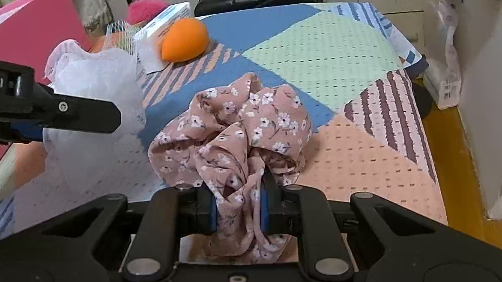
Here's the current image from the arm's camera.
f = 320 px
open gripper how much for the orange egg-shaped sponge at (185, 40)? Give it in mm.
45 millimetres

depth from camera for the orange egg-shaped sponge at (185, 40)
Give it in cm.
29.8 centimetres

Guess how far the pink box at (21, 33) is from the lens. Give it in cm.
30.0 centimetres

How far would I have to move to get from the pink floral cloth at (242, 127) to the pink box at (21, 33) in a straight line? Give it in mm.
314 millimetres

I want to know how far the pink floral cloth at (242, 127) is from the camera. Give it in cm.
13.4 centimetres

